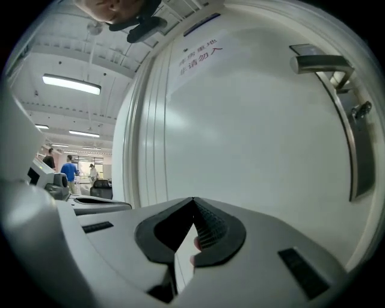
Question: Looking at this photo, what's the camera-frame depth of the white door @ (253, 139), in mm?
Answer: 137 mm

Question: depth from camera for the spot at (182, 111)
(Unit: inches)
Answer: 10.0 in

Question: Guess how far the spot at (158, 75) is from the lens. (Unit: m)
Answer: 0.427 m

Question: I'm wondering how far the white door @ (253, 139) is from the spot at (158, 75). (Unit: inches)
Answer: 24.4 in

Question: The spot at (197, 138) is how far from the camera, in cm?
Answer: 21.1 cm

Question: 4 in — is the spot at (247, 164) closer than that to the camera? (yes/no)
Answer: no

